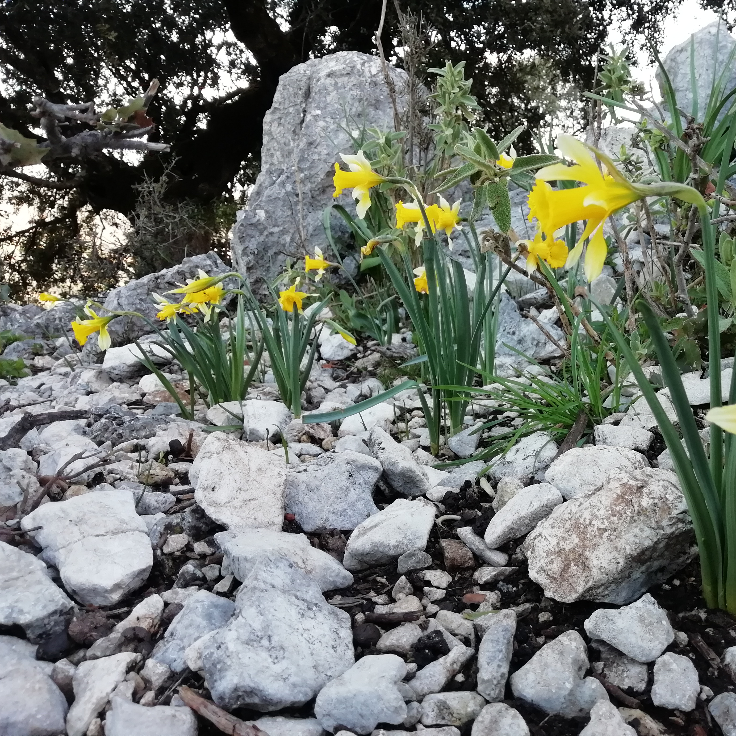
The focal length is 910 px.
depth reading for the white limestone rock located at column 612, row 541 (centimeters): 38.8
